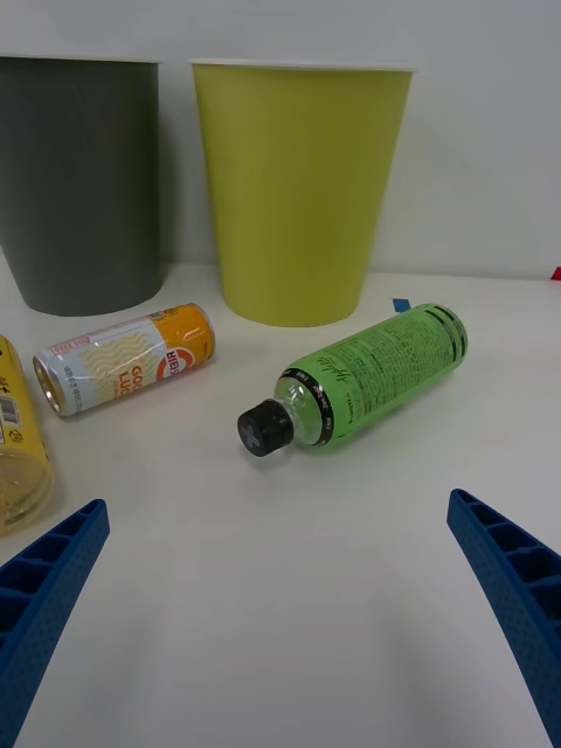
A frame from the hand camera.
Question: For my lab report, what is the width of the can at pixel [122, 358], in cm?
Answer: 5.3 centimeters.

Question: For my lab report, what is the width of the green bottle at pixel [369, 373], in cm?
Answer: 6.2 centimeters.

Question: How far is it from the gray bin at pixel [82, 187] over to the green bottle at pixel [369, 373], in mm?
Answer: 311 millimeters.

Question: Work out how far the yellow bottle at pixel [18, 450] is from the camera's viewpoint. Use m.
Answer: 0.236 meters.

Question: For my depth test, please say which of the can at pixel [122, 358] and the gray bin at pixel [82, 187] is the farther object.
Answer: The gray bin.

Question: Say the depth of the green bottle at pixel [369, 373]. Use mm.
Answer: 307 millimeters.

